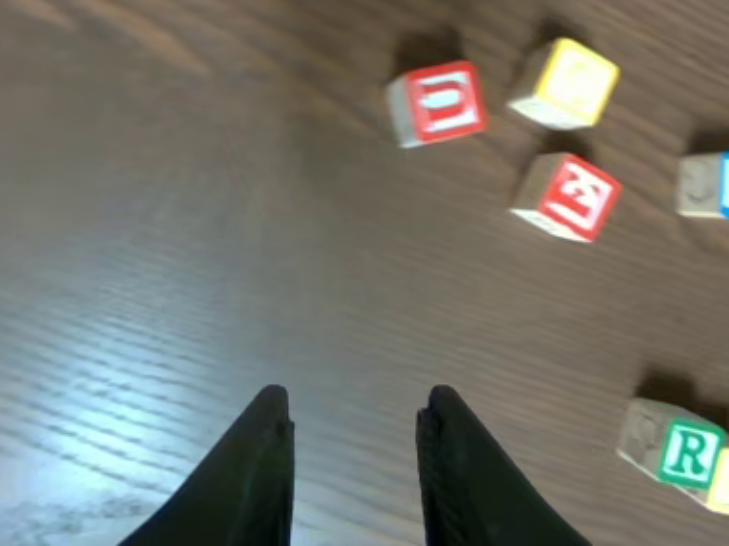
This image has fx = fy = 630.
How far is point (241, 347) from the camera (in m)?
0.278
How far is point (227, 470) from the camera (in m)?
0.067
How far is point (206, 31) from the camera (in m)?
0.274
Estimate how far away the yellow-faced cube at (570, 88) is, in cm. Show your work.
Real span ≈ 3.9 cm
Endpoints: (525, 66), (604, 105)
Apparent span = √((604 − 525)² + (105 − 66)²) = 88 px
Depth = focal length × real span / apparent span = 630 × 3.9 / 88 = 27.9 cm
